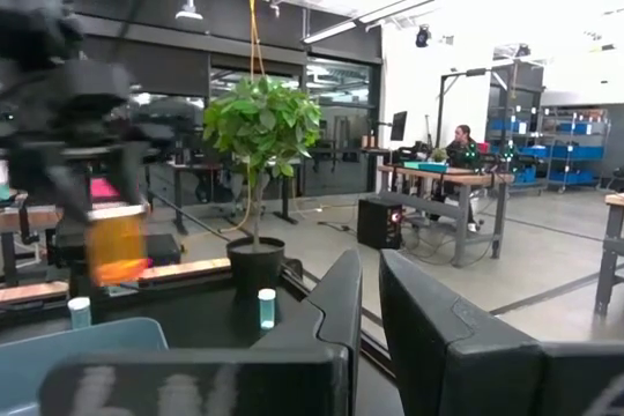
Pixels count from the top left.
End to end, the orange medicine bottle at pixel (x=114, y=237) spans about 6.7 cm.
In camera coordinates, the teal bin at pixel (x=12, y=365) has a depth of 41.6 cm.
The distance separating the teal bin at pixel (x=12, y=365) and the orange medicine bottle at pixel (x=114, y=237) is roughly 24.6 cm.
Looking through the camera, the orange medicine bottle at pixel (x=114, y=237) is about 32.5 cm away.
